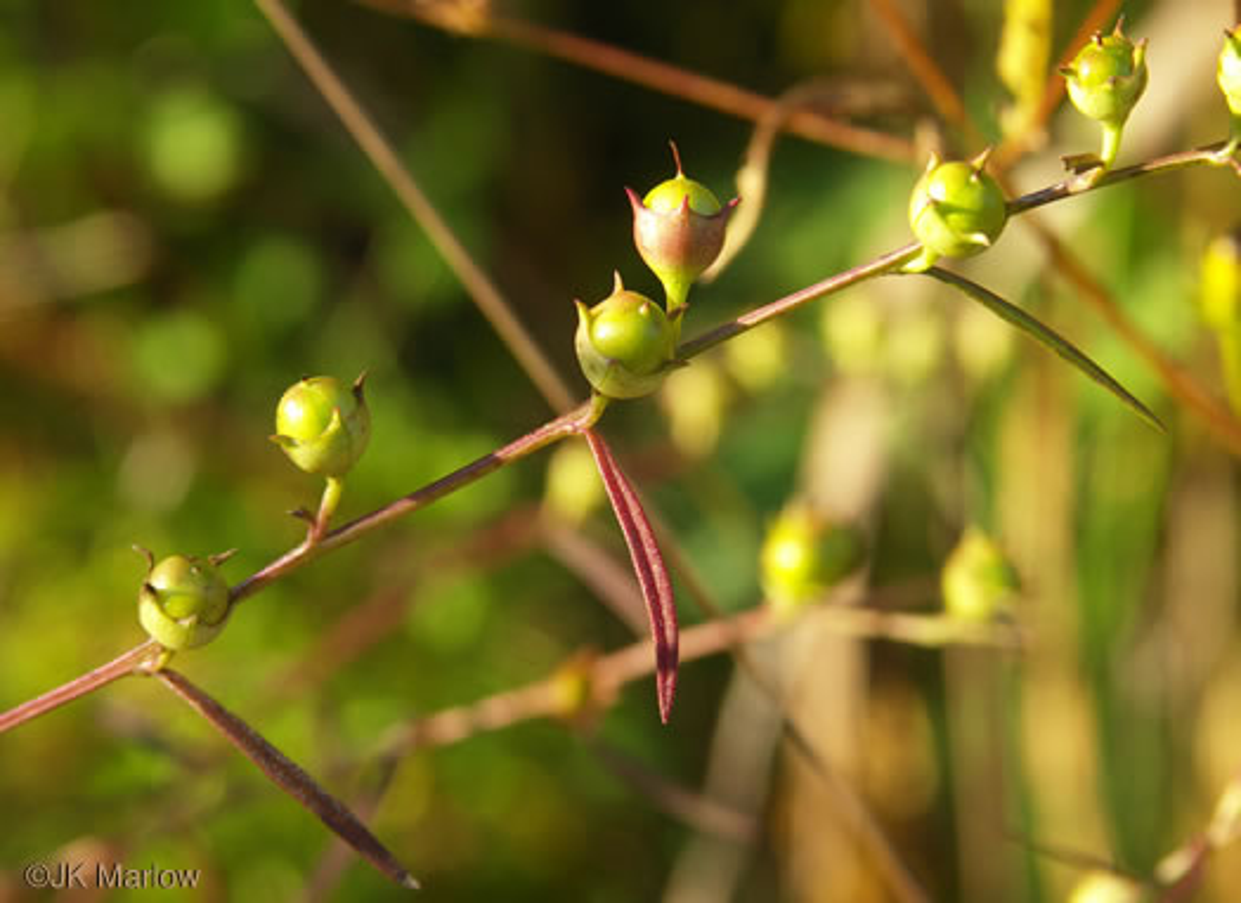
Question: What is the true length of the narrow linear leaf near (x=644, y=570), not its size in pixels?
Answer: 15 mm

